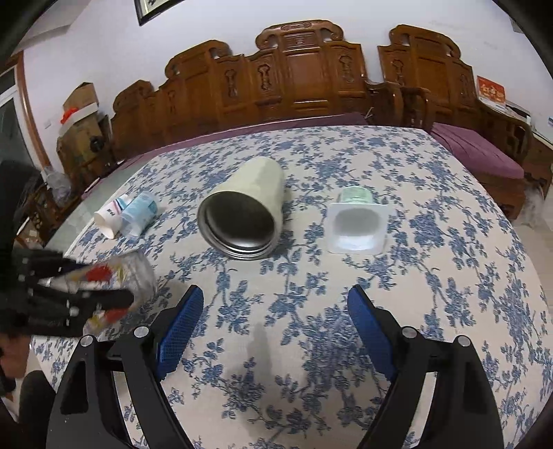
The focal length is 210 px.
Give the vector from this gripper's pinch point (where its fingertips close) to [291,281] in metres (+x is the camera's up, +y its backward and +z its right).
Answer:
(-0.014, -0.087, 0.015)

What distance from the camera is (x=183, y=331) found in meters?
0.09

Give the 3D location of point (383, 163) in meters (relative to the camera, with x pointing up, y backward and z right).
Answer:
(0.134, -0.360, 0.209)

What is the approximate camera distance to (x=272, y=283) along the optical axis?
8.59 inches

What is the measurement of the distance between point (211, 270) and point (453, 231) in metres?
0.32

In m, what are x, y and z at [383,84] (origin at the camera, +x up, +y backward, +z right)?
(0.543, -0.564, 0.397)

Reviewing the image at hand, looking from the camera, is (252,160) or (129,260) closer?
(129,260)

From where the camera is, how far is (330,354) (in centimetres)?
15.3

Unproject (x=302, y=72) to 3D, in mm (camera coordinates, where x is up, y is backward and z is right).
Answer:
(926, -969, 156)

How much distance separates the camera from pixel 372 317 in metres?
0.09

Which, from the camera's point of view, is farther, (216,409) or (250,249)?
(250,249)

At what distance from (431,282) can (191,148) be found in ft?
2.50

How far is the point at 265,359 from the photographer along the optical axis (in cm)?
16.0

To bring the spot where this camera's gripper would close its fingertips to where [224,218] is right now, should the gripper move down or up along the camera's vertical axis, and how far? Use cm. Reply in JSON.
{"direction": "up", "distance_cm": 5.4}

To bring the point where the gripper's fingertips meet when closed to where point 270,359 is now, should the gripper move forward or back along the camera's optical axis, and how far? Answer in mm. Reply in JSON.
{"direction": "forward", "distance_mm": 30}

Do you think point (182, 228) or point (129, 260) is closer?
point (129, 260)

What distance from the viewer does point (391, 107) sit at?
1.838ft

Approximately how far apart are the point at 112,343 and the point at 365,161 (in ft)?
1.45

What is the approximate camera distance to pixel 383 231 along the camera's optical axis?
0.20m

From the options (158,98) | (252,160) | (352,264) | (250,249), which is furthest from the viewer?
(158,98)

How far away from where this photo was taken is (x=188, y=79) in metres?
1.09

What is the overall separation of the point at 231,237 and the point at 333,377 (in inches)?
7.48

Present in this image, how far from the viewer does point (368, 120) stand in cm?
88.2

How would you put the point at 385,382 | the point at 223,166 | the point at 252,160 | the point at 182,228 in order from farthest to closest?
the point at 223,166, the point at 182,228, the point at 252,160, the point at 385,382

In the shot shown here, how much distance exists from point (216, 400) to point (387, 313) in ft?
0.51

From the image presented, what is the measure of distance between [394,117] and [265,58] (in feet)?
2.95

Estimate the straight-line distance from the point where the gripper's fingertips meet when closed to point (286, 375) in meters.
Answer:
0.08
